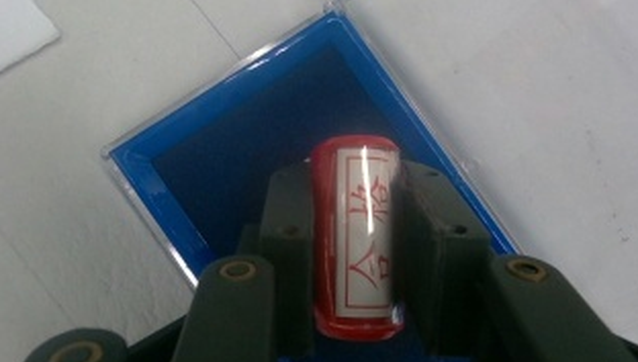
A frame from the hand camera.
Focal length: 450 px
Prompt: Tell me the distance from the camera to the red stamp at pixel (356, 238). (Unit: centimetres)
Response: 8.8 cm

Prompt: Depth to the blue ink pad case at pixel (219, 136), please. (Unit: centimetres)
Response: 13.0 cm

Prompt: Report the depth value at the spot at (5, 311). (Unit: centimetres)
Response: 13.0 cm

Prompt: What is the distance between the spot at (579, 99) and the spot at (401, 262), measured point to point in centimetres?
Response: 12.3 cm

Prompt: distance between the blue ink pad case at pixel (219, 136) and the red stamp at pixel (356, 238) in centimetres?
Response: 6.1 cm

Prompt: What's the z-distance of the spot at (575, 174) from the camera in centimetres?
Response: 16.4 cm

